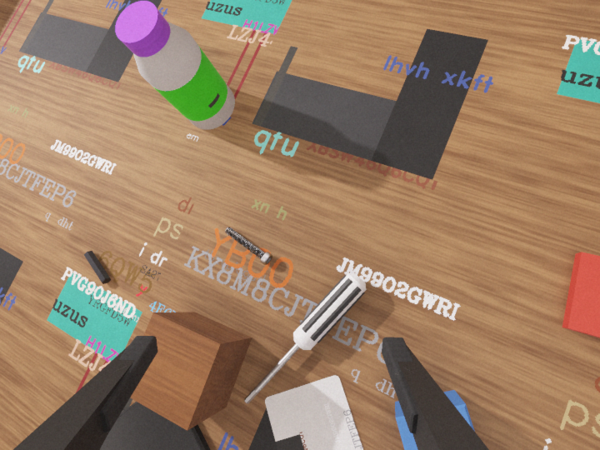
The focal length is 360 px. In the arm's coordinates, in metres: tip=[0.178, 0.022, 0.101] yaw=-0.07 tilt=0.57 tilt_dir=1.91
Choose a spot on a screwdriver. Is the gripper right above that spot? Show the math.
Screwdriver: pixel (319, 322)
Going straight down, the gripper lands at: (320, 330)
Offset right in the picture ≈ 0.000 m
Offset up in the picture ≈ 0.005 m
Picture right, in the arm's axes = (cos(yaw), sin(yaw)) = (cos(-0.07), sin(-0.07)) = (0.998, -0.070)
Picture up, in the arm's axes = (-sin(yaw), cos(yaw)) = (0.070, 0.998)
Move = offset right * picture right + offset up * picture up = 0.000 * (0.998, -0.070) + 0.005 * (0.070, 0.998) = (0.000, 0.005) m
New position = tip + move = (0.178, 0.022) + (0.000, 0.005) = (0.178, 0.027) m
Length of the move = sqrt(0.000^2 + 0.005^2) = 0.005 m
Lined up (within 0.02 m)? 0.005 < 0.02, so yes
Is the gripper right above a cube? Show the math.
Cube: pixel (191, 367)
Going straight down, the gripper lands at: (320, 330)
Offset right in the picture ≈ -0.071 m
Offset up in the picture ≈ -0.021 m
Picture right, in the arm's axes = (cos(yaw), sin(yaw)) = (cos(-0.07), sin(-0.07)) = (0.998, -0.070)
Picture up, in the arm's axes = (-sin(yaw), cos(yaw)) = (0.070, 0.998)
Move = offset right * picture right + offset up * picture up = -0.071 * (0.998, -0.070) + (-0.021) * (0.070, 0.998) = (-0.072, -0.016) m
New position = tip + move = (0.178, 0.022) + (-0.072, -0.016) = (0.106, 0.006) m
Length of the move = sqrt((-0.072)^2 + (-0.016)^2) = 0.074 m
Lined up (within 0.02 m)? 0.074 >= 0.02, so no
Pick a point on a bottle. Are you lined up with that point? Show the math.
Bottle: pixel (175, 66)
Going straight down, the gripper lands at: (320, 330)
Offset right in the picture ≈ -0.086 m
Offset up in the picture ≈ 0.168 m
Picture right, in the arm's axes = (cos(yaw), sin(yaw)) = (cos(-0.07), sin(-0.07)) = (0.998, -0.070)
Picture up, in the arm's axes = (-sin(yaw), cos(yaw)) = (0.070, 0.998)
Move = offset right * picture right + offset up * picture up = -0.086 * (0.998, -0.070) + 0.168 * (0.070, 0.998) = (-0.074, 0.174) m
New position = tip + move = (0.178, 0.022) + (-0.074, 0.174) = (0.104, 0.196) m
Length of the move = sqrt((-0.074)^2 + 0.174^2) = 0.189 m
Lined up (within 0.02 m)? 0.189 >= 0.02, so no
